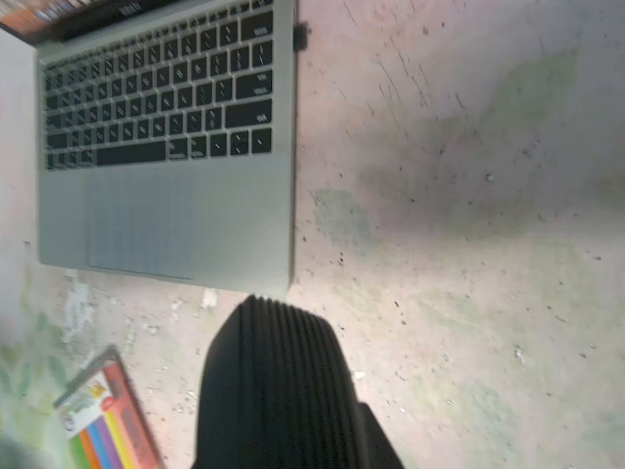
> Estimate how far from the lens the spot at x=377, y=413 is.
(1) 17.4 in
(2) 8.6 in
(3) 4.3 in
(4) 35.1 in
2
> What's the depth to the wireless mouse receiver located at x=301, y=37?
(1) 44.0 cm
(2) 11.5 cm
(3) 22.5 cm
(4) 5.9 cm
3
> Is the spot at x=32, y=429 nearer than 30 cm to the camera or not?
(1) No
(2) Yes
1
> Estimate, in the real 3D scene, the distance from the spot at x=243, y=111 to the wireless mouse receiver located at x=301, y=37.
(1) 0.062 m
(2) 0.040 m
1
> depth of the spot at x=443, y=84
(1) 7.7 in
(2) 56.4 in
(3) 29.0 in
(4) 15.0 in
1
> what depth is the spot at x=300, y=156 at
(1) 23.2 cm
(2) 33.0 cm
1
